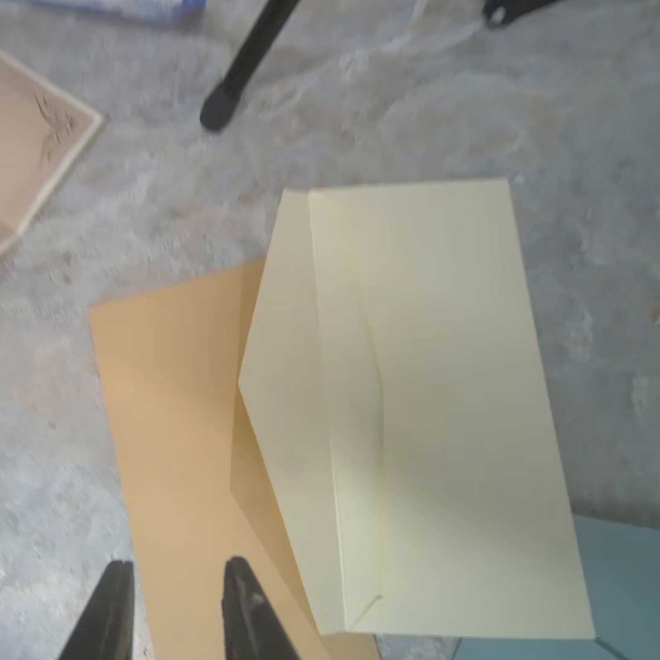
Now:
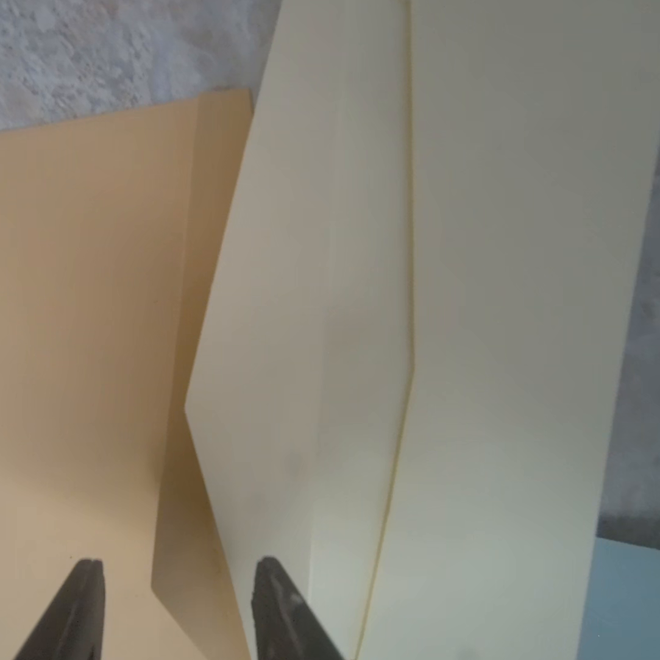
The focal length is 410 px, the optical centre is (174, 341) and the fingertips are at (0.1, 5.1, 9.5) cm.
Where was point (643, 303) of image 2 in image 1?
[555, 344]
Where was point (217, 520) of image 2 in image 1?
[270, 471]
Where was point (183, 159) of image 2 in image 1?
[238, 291]
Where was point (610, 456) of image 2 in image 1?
[567, 455]
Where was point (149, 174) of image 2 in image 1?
[222, 299]
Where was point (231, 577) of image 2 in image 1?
[278, 506]
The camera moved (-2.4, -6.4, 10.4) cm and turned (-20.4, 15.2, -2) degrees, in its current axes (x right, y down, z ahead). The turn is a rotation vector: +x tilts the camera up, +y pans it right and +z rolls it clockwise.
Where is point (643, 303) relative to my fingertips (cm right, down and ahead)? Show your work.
Same point in image 1: (555, 344)
Lens distortion: small
Without the rotation = (555, 344) rotated by (20.4, -15.2, 2) degrees = (404, 215)
Disparity in x = 404 - 643 = -239 px
Pixels from centre = 404 - 174 = 230 px
Depth = (focal length × move right - pixels from centre × move ahead) / disparity = (410 × (-2.4) - 230 × 10.4) / (-239) = (-984 - 2392) / (-239) = -3376 / (-239) = 14.1 cm
Right of the camera = (x - centre x) × depth / focal length = (643 - 174) × 14.1 / 410 = 16.1 cm
Down from the camera = (y - centre y) × depth / focal length = (303 - 341) × 14.1 / 410 = -1.3 cm
From the fingertips = (right, down, depth) - fingertips = (16.1, -1.3, 14.1) - (0.1, 5.1, 9.5) = (16.0, -6.4, 4.6) cm
Between the fingers? no
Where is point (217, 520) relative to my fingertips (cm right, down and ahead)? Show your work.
Same point in image 1: (270, 471)
Lens distortion: small
Without the rotation = (270, 471) rotated by (20.4, -15.2, 2) degrees = (155, 320)
Disparity in y = 320 - 520 = -200 px
Pixels from centre = 320 - 341 = -21 px
Depth = (focal length × move down - pixels from centre × move ahead) / disparity = (410 × (-6.4) - (-21) × 10.4) / (-200) = (-2624 - (-218.4)) / (-200) = -2405.6 / (-200) = 12.0 cm
Right of the camera ≈ 1.3 cm
Down from the camera ≈ 4.8 cm
From the fingertips = (right, down, depth) - fingertips = (1.3, 4.8, 12.0) - (0.1, 5.1, 9.5) = (1.2, -0.3, 2.5) cm
Between the fingers? no
